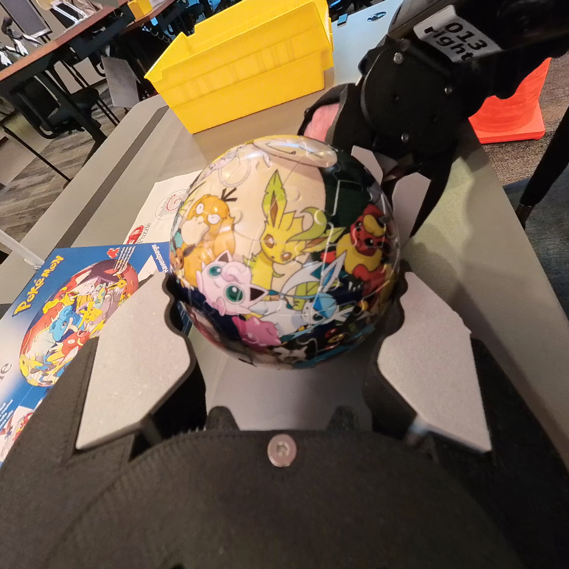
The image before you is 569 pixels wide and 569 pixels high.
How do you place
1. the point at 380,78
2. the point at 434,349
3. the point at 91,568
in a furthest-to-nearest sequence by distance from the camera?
the point at 380,78 > the point at 434,349 > the point at 91,568

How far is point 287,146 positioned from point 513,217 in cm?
20.1

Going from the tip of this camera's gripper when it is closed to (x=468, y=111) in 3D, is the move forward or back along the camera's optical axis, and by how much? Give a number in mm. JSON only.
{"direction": "forward", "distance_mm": 78}

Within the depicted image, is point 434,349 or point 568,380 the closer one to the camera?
point 434,349

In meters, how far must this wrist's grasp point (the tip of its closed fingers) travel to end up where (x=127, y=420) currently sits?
0.103

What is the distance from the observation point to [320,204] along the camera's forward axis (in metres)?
0.087

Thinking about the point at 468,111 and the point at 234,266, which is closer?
the point at 234,266

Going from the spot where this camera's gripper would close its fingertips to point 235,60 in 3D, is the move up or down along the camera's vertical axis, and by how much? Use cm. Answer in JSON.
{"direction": "up", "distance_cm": 32.5}

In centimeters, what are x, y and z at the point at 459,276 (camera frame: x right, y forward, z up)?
(13.0, 17.8, 0.6)

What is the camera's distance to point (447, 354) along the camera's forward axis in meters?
0.074

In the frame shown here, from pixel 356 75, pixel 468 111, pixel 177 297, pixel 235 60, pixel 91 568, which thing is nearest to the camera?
pixel 91 568

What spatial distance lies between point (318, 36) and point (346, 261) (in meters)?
0.416

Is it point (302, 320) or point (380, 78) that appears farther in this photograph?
point (380, 78)

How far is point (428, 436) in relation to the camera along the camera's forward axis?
56 mm

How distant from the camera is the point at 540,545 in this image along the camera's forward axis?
0.041 m

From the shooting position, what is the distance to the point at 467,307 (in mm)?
165

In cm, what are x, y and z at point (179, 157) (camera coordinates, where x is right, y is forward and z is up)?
(-19.2, 43.5, 23.1)

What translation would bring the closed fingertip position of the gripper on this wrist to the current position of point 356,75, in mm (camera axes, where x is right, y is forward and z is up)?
(114, 239, 324)

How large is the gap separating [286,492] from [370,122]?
175 mm

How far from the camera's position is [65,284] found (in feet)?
0.797

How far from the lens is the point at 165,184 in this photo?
0.399 metres

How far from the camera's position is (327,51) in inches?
13.71

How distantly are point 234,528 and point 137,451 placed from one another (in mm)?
29

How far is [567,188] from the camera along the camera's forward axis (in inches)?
9.42

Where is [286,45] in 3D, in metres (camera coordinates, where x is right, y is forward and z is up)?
(0.003, 0.342, 0.342)

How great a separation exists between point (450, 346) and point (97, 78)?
7.416 meters

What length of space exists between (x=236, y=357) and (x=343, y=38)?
25.64 inches
